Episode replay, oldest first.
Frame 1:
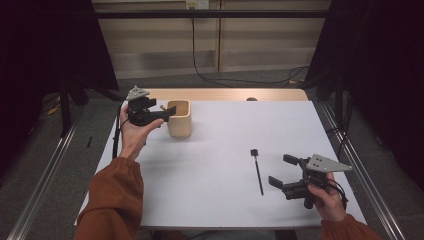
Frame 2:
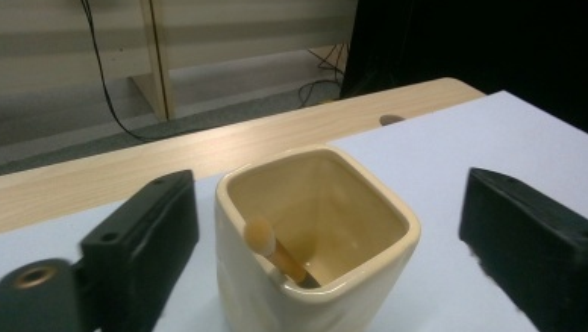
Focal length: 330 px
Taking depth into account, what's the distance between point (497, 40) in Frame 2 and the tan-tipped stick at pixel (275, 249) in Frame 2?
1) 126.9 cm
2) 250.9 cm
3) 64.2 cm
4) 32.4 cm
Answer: 1
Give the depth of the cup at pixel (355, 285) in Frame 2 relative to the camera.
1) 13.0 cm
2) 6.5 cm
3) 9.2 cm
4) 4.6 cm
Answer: 1
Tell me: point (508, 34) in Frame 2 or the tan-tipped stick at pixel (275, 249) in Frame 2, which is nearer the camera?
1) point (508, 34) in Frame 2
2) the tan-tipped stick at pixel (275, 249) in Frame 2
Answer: 2
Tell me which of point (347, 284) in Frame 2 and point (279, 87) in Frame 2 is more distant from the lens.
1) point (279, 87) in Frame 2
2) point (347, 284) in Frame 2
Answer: 1
